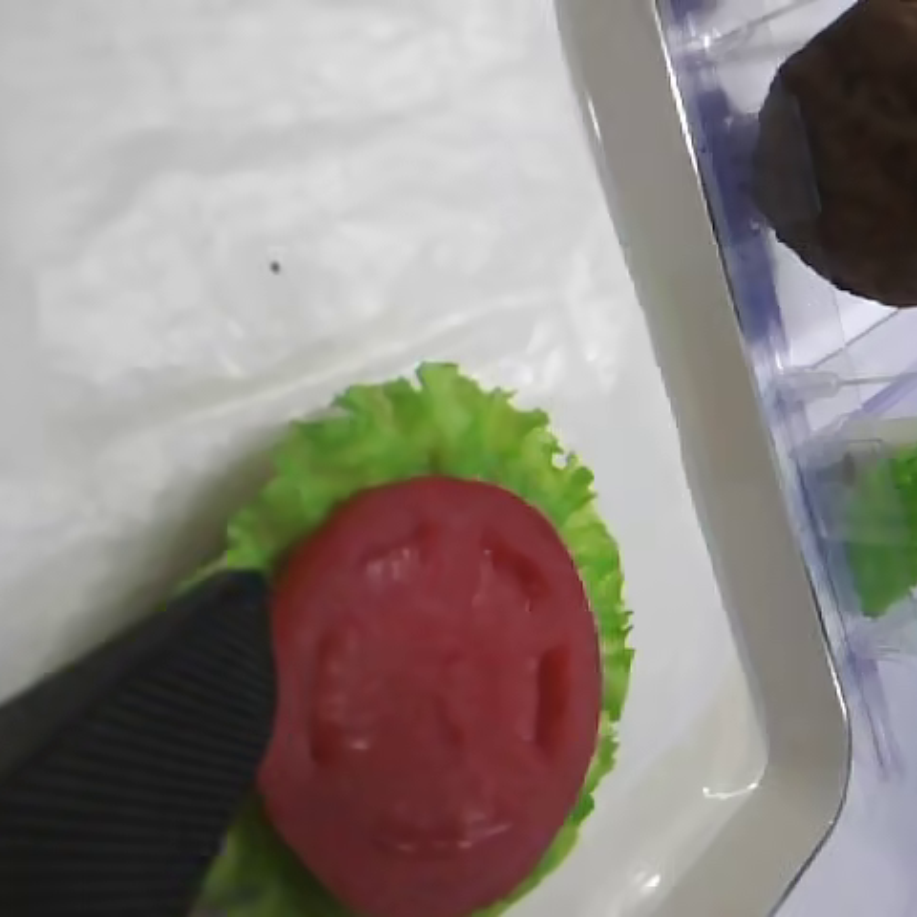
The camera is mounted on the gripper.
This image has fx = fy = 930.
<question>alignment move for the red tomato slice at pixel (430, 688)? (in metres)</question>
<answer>left 0.032 m / down 0.044 m</answer>
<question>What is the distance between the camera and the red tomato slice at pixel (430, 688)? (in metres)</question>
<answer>about 0.179 m</answer>
